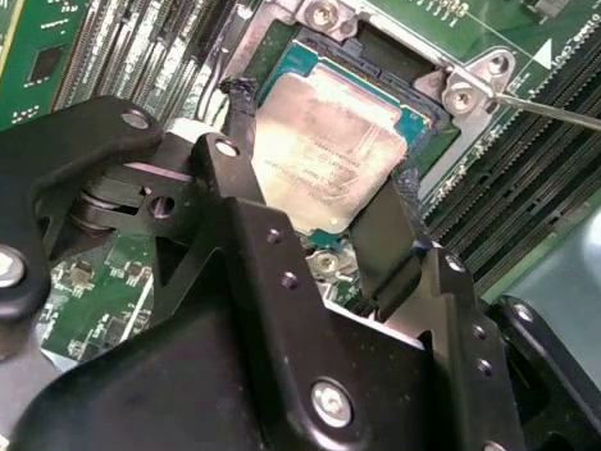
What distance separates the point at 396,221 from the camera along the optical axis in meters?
0.140

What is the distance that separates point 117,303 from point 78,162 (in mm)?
127

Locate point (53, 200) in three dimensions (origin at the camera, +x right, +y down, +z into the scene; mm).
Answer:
(-40, -4, 79)

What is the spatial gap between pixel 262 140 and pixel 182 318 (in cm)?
7.9

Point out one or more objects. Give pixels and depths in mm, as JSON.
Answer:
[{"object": "cpu", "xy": [329, 145], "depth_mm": 143}]

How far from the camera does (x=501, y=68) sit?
144mm

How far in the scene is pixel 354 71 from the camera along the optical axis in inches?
5.51

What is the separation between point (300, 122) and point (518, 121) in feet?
0.217

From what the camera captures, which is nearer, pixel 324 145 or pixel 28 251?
pixel 28 251

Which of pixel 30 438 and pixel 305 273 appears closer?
pixel 30 438

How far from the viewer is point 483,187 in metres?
0.166

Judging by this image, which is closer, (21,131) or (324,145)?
(21,131)

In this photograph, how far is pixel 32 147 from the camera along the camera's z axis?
7.9cm

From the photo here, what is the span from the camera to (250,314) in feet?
0.237

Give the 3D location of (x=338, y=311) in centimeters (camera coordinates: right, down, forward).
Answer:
(0.6, 1.5, 8.9)

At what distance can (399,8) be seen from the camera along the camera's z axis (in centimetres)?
13.3

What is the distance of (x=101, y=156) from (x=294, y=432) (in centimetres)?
5.8

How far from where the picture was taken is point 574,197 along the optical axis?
16.8cm
